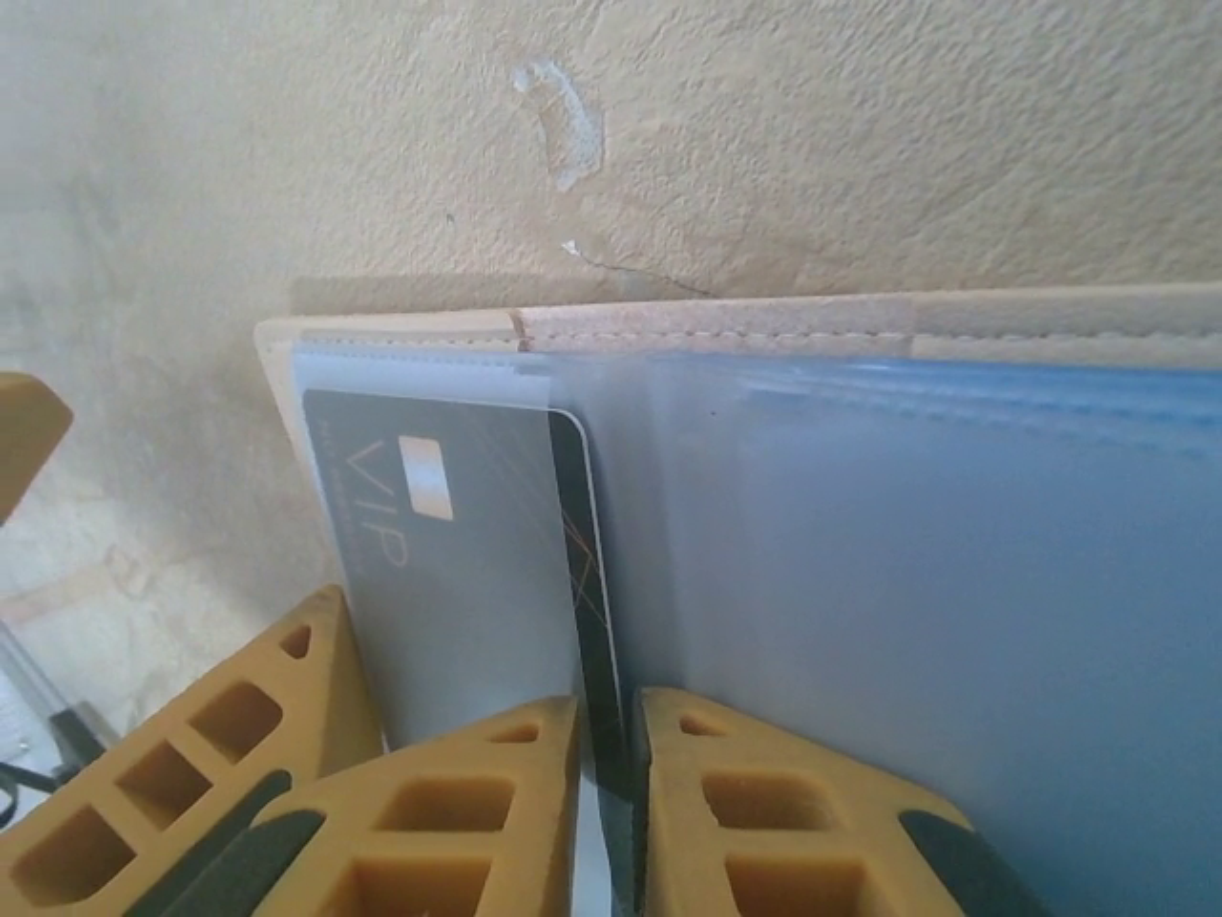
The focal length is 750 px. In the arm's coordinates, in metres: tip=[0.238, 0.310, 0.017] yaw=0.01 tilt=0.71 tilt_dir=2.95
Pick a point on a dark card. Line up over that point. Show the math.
Dark card: pixel (589, 574)
Where the gripper would land: (612, 725)
Error right in the picture ≈ -0.002 m
Error up in the picture ≈ 0.021 m
Picture right, in the arm's axes = (cos(yaw), sin(yaw)) = (cos(0.01), sin(0.01)) = (1.000, 0.010)
Picture up, in the arm's axes = (-sin(yaw), cos(yaw)) = (-0.010, 1.000)
Move = error right × picture right + error up × picture up = -0.002 × (1.000, 0.010) + 0.021 × (-0.010, 1.000) = (-0.002, 0.021) m
Target = tip + move = (0.238, 0.310) + (-0.002, 0.021) = (0.236, 0.331) m
Length of the move = √((-0.002)² + 0.021²) = 0.021 m
Lined up before the move (within 0.02 m)? 0.021 ≥ 0.02, so no
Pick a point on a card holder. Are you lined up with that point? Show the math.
Card holder: pixel (917, 574)
Where the gripper would land: (612, 725)
Error right in the picture ≈ 0.033 m
Error up in the picture ≈ 0.032 m
Picture right, in the arm's axes = (cos(yaw), sin(yaw)) = (cos(0.01), sin(0.01)) = (1.000, 0.010)
Picture up, in the arm's axes = (-sin(yaw), cos(yaw)) = (-0.010, 1.000)
Move = error right × picture right + error up × picture up = 0.033 × (1.000, 0.010) + 0.032 × (-0.010, 1.000) = (0.033, 0.032) m
Target = tip + move = (0.238, 0.310) + (0.033, 0.032) = (0.271, 0.342) m
Length of the move = √(0.033² + 0.032²) = 0.046 m
Lined up (within 0.02 m)? 0.046 ≥ 0.02, so no
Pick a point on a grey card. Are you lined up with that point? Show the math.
Grey card: pixel (449, 574)
Where the gripper would land: (612, 725)
Error right in the picture ≈ -0.025 m
Error up in the picture ≈ 0.014 m
Picture right, in the arm's axes = (cos(yaw), sin(yaw)) = (cos(0.01), sin(0.01)) = (1.000, 0.010)
Picture up, in the arm's axes = (-sin(yaw), cos(yaw)) = (-0.010, 1.000)
Move = error right × picture right + error up × picture up = -0.025 × (1.000, 0.010) + 0.014 × (-0.010, 1.000) = (-0.025, 0.014) m
Target = tip + move = (0.238, 0.310) + (-0.025, 0.014) = (0.213, 0.324) m
Length of the move = √((-0.025)² + 0.014²) = 0.029 m
Lined up (within 0.02 m)? 0.029 ≥ 0.02, so no
